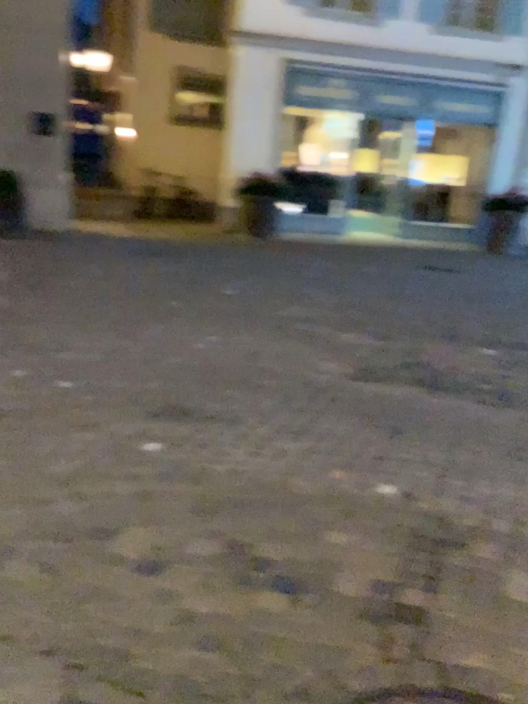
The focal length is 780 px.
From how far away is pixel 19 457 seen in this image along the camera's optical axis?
10.5 feet

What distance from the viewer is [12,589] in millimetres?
2323

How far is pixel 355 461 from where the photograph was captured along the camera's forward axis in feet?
11.5

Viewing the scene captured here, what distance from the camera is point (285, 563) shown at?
2600 millimetres

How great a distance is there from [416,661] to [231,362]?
2.90 metres

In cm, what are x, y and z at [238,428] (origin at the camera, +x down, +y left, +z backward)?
(37, 12, -379)

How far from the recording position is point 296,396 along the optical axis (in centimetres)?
437

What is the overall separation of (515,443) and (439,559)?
4.83 feet

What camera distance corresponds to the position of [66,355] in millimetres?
4660

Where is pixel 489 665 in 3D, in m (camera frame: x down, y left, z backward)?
(0.87, -0.63, -2.18)

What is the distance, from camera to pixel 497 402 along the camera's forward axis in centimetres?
466

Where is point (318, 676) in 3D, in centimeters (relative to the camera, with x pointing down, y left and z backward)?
(86, -14, -207)

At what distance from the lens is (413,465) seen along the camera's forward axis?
11.6 ft

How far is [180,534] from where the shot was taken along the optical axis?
2.73 m

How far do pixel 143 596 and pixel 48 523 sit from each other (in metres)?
0.55

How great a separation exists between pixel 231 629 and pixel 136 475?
1.06 m
